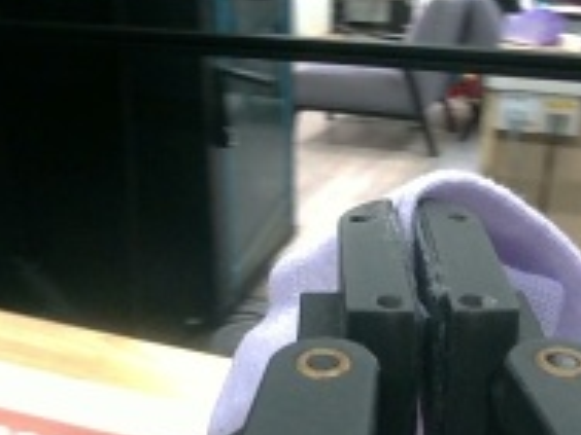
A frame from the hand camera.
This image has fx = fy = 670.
Question: what depth is point x=452, y=106 at
[m] Format: JSON
Answer: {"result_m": 3.5}

Question: Tell me how far into the scene point x=118, y=91 sits, measured from the camera. [m] Format: JSON
Answer: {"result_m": 1.3}

Question: For this image, determine the depth of point x=338, y=91. [m] Format: JSON
Answer: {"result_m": 3.2}

Question: How far is point x=118, y=91 from point x=554, y=414, in m? Format: JSON
Answer: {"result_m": 1.3}

Question: At what distance from the camera does point x=162, y=254 appear, in m? Format: JSON
Answer: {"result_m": 1.5}

Question: When you look at this photo, can you tell me which of the two, point x=554, y=414 or point x=437, y=306, is positioned farther away from the camera that took it? Format: JSON
Answer: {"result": "point x=437, y=306"}

Question: Roughly how far is point x=452, y=106 from point x=162, y=254 in the actual scene, in m? Format: JSON
Answer: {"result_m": 2.4}

Question: Quick sanity check: point x=322, y=359 more than 0.05m out from the camera? Format: JSON
Answer: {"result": true}

